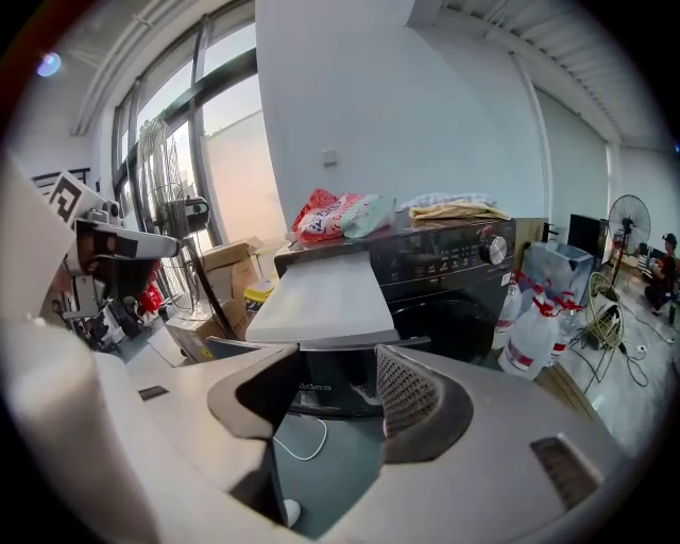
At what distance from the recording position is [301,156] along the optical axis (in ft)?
2.897

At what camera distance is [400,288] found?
315mm

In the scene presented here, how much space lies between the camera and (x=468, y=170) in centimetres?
80.9

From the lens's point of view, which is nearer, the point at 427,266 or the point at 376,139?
the point at 427,266

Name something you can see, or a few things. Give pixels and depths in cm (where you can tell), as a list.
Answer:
- dark washing machine (456, 266): 29.9 cm
- white cable (300, 458)
- detergent drawer (318, 298)
- folded cloth (452, 207): 34.6 cm

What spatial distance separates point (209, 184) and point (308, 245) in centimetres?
178.1

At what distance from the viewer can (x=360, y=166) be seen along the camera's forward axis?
0.888 m

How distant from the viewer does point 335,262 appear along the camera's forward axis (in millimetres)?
327

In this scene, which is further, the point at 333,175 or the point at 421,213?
the point at 333,175

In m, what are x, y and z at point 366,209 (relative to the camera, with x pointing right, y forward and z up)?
(0.055, 0.320, 0.124)

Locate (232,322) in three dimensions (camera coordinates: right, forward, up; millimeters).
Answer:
(-774, 1004, -382)

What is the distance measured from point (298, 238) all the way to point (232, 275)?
3.187ft

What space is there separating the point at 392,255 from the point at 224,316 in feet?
2.735

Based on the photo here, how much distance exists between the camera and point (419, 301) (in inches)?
12.27

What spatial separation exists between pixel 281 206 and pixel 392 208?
866 mm

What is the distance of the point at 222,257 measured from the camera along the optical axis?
109.1 centimetres

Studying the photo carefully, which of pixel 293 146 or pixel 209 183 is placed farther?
pixel 209 183

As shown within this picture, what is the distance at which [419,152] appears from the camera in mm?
814
